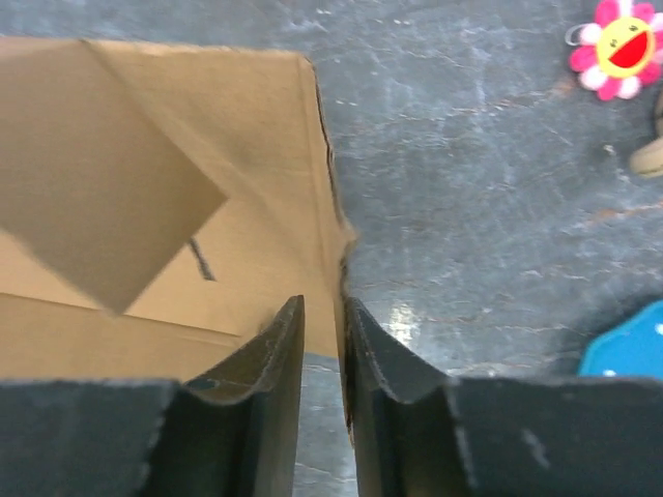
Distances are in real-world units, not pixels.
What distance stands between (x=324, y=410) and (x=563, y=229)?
218 millimetres

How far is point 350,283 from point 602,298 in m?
0.181

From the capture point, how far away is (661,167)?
0.233 meters

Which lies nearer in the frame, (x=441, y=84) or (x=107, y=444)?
(x=107, y=444)

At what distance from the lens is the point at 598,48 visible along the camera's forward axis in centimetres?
28.1

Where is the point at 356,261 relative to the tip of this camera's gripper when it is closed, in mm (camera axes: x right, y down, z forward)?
(22, -12, 150)

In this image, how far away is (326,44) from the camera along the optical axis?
31.2cm

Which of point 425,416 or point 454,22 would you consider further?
point 454,22

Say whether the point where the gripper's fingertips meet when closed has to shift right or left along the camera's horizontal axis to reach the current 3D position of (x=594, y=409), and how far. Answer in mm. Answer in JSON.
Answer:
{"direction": "right", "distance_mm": 23}

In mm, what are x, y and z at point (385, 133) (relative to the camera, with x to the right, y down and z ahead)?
(42, -88, 305)

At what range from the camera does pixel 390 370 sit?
0.082m

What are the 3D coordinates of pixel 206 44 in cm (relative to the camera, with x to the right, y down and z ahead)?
(-9.7, -16.2, 31.7)

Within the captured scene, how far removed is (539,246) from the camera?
0.293 meters

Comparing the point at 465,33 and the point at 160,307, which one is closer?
the point at 160,307

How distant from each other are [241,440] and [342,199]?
10.29 inches

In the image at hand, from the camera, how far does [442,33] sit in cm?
30.8

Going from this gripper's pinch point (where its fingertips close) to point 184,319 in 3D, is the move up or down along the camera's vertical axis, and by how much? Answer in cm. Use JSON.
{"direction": "down", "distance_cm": 2.9}

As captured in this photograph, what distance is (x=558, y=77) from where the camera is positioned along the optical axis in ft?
0.986

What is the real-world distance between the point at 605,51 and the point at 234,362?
33.2cm

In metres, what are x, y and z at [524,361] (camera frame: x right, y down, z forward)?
(0.140, 0.081, 0.288)

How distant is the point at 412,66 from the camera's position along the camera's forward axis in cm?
30.7

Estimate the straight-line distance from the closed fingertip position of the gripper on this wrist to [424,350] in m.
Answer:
0.168

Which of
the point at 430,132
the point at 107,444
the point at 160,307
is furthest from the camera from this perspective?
the point at 430,132

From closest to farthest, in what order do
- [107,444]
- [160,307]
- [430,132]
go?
[107,444] < [160,307] < [430,132]

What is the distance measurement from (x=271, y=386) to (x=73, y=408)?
0.140ft

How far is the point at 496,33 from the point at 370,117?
0.381ft

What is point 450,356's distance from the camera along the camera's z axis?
0.292 meters
